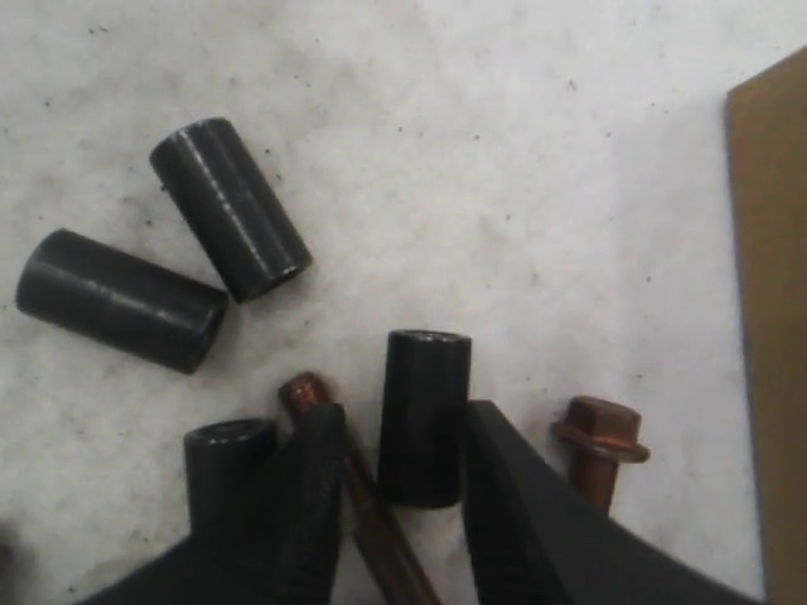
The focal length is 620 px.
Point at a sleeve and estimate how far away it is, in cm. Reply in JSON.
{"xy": [423, 409], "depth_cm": 12.2}
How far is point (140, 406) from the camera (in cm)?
12.8
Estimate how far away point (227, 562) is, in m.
0.07
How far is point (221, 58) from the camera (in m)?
0.13
